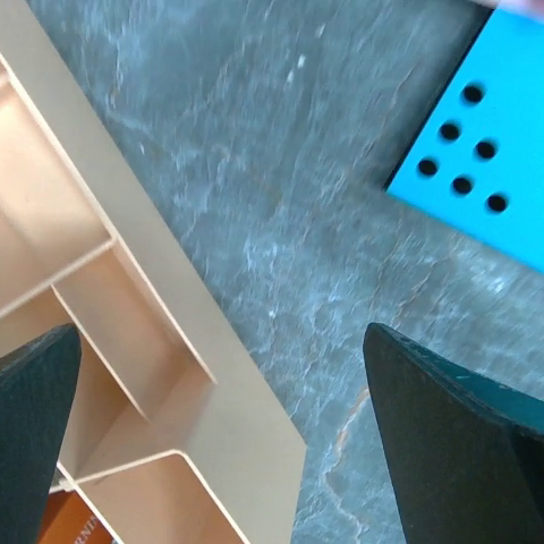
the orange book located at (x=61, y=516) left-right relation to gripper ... left
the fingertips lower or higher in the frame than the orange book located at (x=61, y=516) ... higher
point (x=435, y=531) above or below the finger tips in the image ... below
